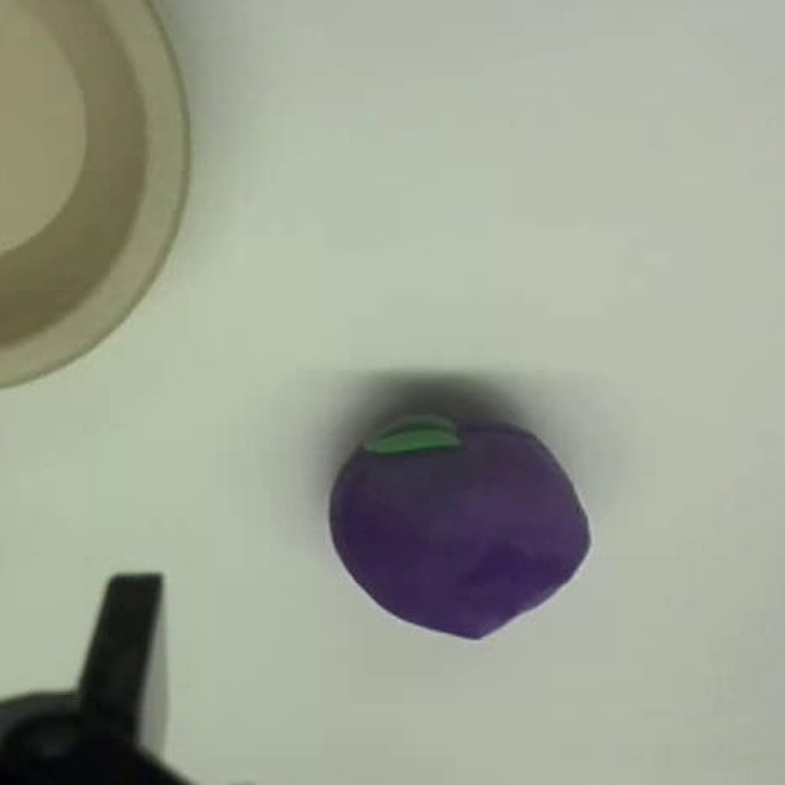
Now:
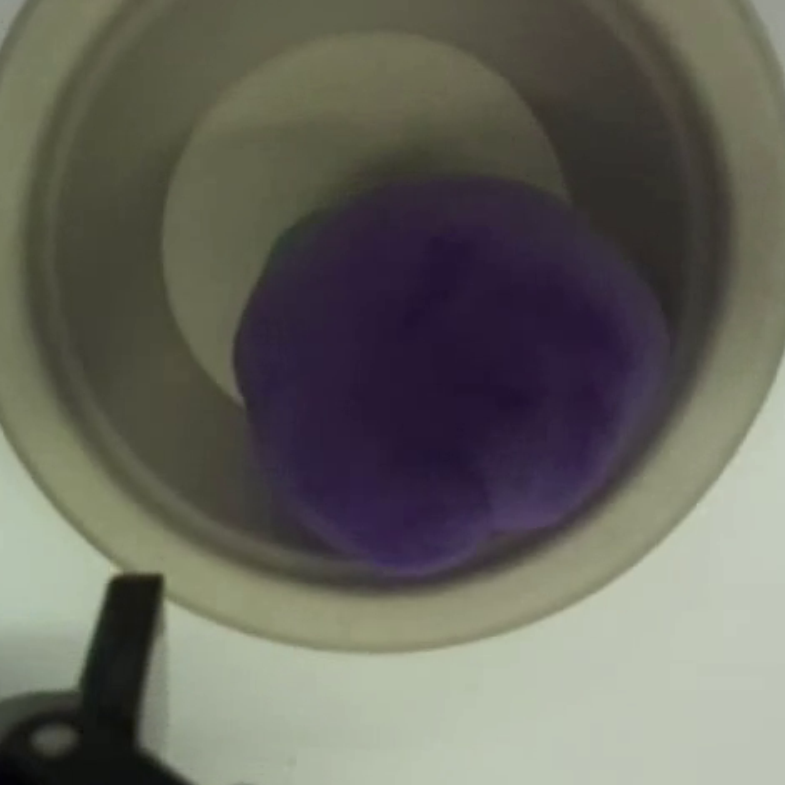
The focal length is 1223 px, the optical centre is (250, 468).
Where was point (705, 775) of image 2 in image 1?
[193, 495]
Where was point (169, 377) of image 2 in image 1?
out of view
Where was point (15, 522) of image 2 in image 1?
out of view
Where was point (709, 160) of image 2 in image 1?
[138, 90]
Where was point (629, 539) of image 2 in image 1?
[100, 329]
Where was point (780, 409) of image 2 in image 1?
[229, 251]
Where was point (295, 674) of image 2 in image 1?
out of view
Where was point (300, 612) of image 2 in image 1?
out of view
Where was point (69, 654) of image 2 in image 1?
out of view
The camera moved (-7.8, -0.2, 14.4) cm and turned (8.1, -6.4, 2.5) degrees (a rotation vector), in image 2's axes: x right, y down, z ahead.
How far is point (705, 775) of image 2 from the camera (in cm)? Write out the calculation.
Match in image 1: (193, 495)
Lens distortion: small
Corrected for the turn = (193, 495) rotated by (-8.1, 6.4, -2.5) degrees = (335, 669)
Parallax in x = 335 - 705 = -370 px
Pixels from centre = 335 - 250 = 85 px
Depth = (focal length × move right - pixels from centre × move ahead) / parallax = (1223 × (-7.8) - 85 × 14.4) / (-370) = (-9539.4 - 1224) / (-370) = -10763.4 / (-370) = 29.1 cm
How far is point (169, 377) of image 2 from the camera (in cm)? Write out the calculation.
Match in image 1: out of view, so can't triangulate
Depth ≈ 26.7 cm
